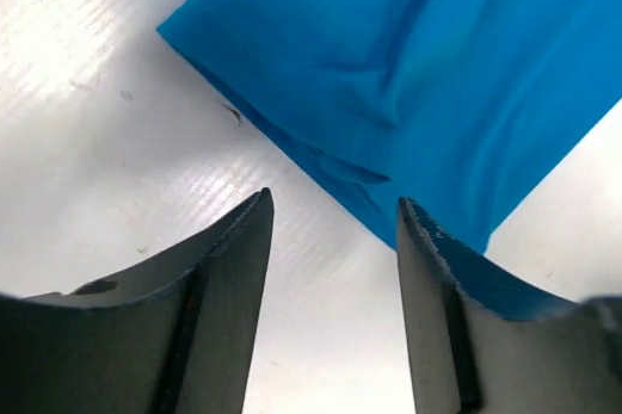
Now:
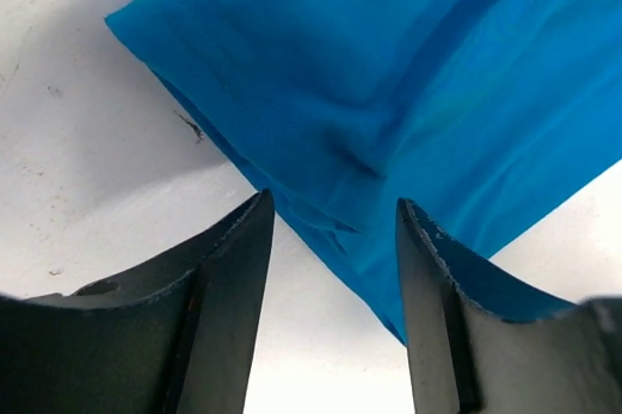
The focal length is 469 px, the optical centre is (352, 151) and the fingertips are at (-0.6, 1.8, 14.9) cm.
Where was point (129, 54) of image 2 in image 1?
[177, 55]
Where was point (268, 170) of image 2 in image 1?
[296, 131]
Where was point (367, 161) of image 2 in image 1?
[377, 114]
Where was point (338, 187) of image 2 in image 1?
[357, 140]
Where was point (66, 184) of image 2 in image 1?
[142, 172]
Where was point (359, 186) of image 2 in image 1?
[375, 137]
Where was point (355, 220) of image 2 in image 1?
[378, 166]
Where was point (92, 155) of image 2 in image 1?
[159, 145]
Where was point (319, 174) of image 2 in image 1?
[338, 130]
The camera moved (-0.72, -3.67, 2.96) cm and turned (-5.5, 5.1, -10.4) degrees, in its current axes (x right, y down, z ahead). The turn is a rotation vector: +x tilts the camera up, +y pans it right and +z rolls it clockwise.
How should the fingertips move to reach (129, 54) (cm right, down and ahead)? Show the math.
Match in image 1: (177, 55)
Lens distortion: small
Corrected for the turn = (177, 55) rotated by (5.5, -5.1, 10.4) degrees = (148, -34)
Parallax in y = -34 - 54 = -88 px
Pixels from centre = -34 - 151 = -185 px
Depth = (focal length * move down - pixels from centre * move ahead) / parallax = (469 * (-3.67) - (-185) * 2.96) / (-88) = (-1721.23 - (-547.6)) / (-88) = -1173.63 / (-88) = 13.3 cm
Right of the camera = (x - centre x) * depth / focal length = (129 - 352) * 13.3 / 469 = -6.3 cm
Down from the camera = (y - centre y) * depth / focal length = (54 - 151) * 13.3 / 469 = -2.8 cm
From the fingertips = (right, down, depth) - fingertips = (-6.3, -2.8, 13.3) - (-0.6, 1.8, 14.9) = (-5.7, -4.6, -1.6) cm
Is that point where the fingertips would close? no
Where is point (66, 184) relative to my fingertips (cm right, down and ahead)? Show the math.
Match in image 1: (142, 172)
Lens distortion: small
Corrected for the turn = (142, 172) rotated by (5.5, -5.1, 10.4) degrees = (93, 83)
Parallax in y = 83 - 184 = -101 px
Pixels from centre = 83 - 151 = -68 px
Depth = (focal length * move down - pixels from centre * move ahead) / parallax = (469 * (-3.67) - (-68) * 2.96) / (-101) = (-1721.23 - (-201.28)) / (-101) = -1519.95 / (-101) = 15.0 cm
Right of the camera: about -9.3 cm
Down from the camera: about 1.1 cm
From the fingertips = (right, down, depth) - fingertips = (-9.3, 1.1, 15.0) - (-0.6, 1.8, 14.9) = (-8.7, -0.7, 0.1) cm
Is that point where the fingertips would close? no
